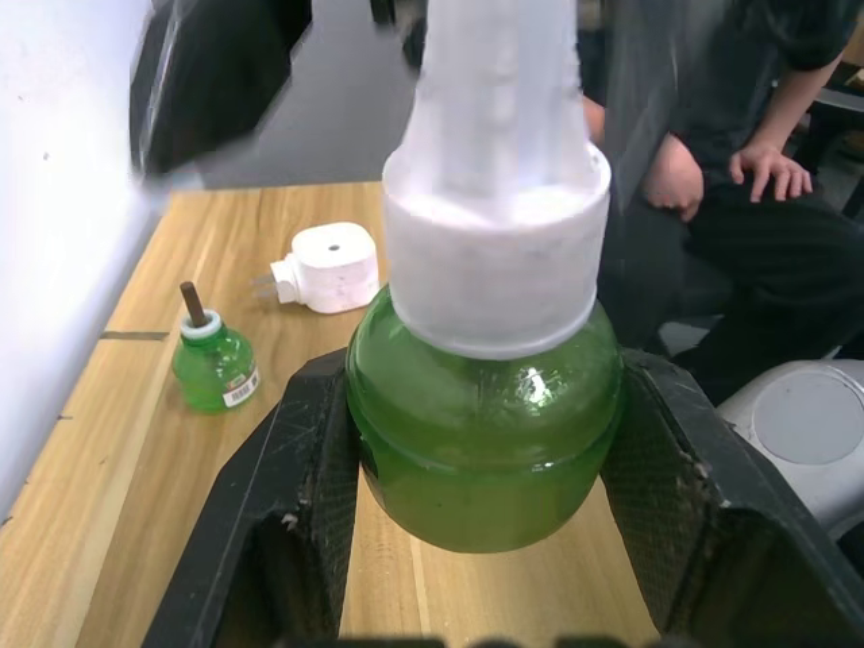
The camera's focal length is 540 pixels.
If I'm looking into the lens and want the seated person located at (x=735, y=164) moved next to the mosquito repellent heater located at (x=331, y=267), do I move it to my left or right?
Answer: Right.
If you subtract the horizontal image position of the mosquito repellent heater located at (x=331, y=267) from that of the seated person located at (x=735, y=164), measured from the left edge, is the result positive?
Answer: Yes.
